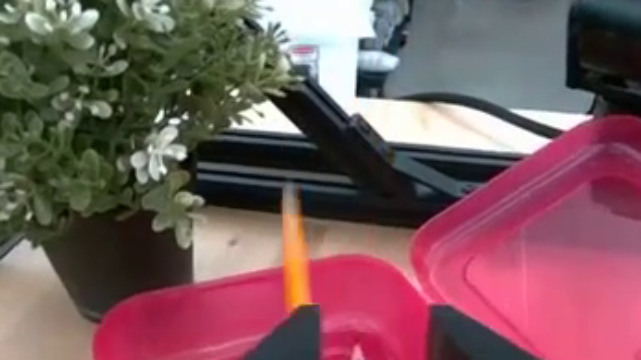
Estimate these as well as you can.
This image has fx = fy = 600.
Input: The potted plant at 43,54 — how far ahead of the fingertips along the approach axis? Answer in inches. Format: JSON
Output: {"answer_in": 4.0}
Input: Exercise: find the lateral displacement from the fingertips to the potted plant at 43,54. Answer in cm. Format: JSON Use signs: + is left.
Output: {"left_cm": 9.7}
